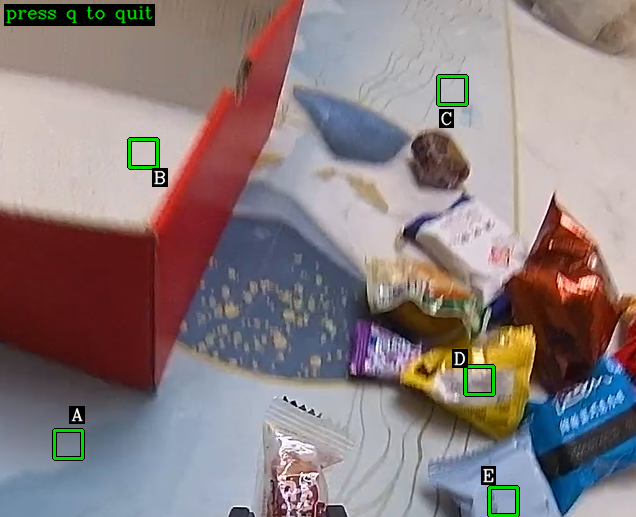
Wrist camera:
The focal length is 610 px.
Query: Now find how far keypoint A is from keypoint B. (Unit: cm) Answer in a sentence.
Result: Going straight from keypoint B to keypoint A covers 18.6 centimeters.
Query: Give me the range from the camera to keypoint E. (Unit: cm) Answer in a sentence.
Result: From the viewpoint of this photo, keypoint E is 24.2 centimeters away.
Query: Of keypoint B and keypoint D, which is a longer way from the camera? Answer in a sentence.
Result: Seen from the camera, of keypoint B and keypoint D the further one is keypoint B.
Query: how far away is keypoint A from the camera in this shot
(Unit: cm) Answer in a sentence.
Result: The image puts keypoint A at a depth of 23.4 centimeters.
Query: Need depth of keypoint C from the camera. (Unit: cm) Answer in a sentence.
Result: In camera coordinates, keypoint C has a depth of 49.6 centimeters.
